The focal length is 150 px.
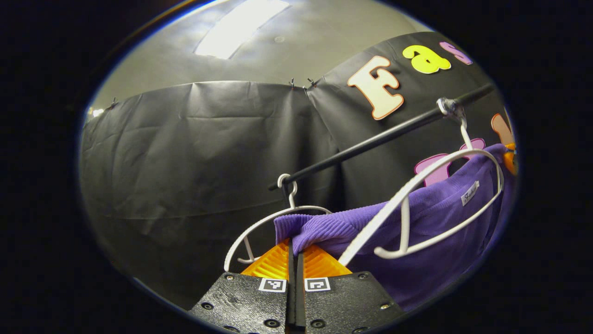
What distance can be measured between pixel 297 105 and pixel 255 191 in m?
0.55

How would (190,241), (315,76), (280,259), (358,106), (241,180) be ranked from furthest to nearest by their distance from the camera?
(315,76)
(358,106)
(241,180)
(190,241)
(280,259)

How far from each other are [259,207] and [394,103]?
0.65 meters

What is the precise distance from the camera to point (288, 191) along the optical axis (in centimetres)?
35.0

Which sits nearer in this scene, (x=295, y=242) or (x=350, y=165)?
(x=295, y=242)

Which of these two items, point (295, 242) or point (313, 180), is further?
point (313, 180)

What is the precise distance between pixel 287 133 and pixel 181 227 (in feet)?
1.77

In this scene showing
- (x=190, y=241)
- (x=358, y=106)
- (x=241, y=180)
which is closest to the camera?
(x=190, y=241)

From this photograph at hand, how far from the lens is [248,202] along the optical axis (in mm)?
405

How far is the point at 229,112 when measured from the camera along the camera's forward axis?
508 millimetres

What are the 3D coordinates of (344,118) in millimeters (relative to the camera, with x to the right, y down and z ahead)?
(234, -280, 652)

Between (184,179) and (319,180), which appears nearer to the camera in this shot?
(184,179)

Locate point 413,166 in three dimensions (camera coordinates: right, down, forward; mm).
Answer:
(411, -13, 401)

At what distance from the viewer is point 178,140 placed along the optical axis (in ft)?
1.20

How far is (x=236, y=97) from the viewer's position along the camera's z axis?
56.0cm

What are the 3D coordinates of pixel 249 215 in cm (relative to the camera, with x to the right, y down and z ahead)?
(-13.4, 14.9, 38.8)

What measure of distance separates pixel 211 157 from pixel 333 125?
586mm

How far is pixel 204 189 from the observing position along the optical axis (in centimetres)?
35.8

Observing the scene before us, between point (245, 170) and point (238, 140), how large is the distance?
0.13 meters

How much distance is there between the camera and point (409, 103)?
381 millimetres

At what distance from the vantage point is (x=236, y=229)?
14.03 inches

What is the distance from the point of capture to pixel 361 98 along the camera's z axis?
565 millimetres

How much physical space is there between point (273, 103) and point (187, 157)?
19.06 inches
